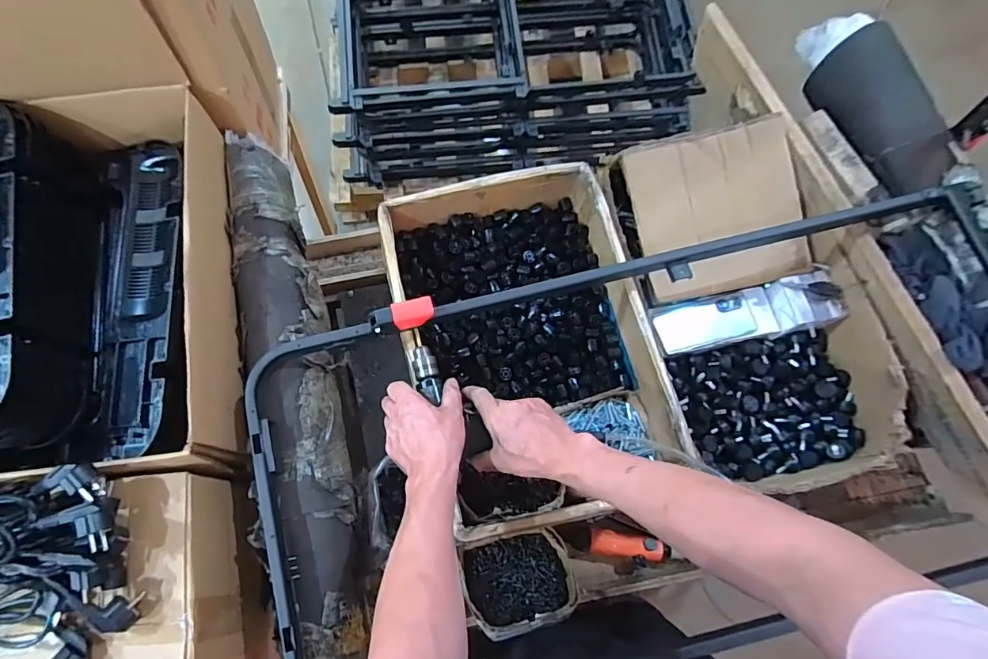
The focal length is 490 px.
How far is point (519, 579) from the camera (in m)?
0.732
